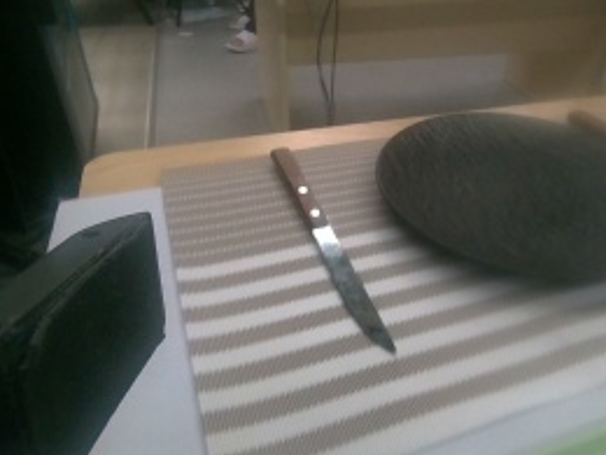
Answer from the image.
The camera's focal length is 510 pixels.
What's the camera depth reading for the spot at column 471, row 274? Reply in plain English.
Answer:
304 millimeters from the camera.
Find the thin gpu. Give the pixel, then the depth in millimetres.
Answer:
I can't spot any thin gpu.
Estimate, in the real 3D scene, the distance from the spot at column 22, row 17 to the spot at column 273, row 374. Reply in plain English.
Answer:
Roughly 1204 millimeters in a straight line.
